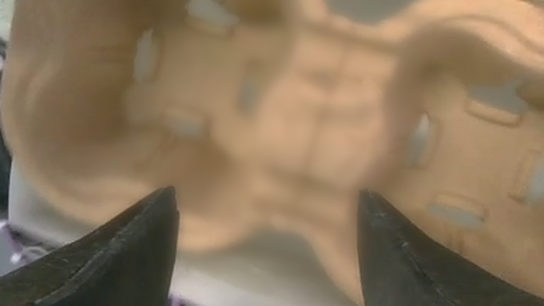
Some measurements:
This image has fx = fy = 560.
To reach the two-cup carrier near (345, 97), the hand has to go right.
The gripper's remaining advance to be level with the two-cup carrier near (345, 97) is 3.6 centimetres.
